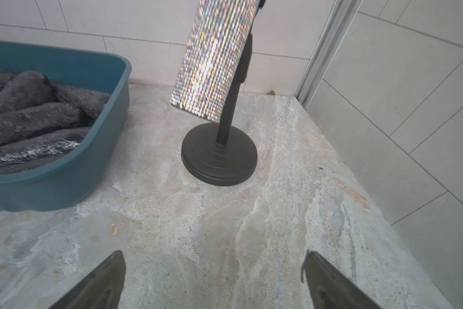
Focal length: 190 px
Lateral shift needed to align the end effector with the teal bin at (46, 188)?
Left by 14.0 cm
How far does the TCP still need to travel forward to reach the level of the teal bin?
6.2 cm
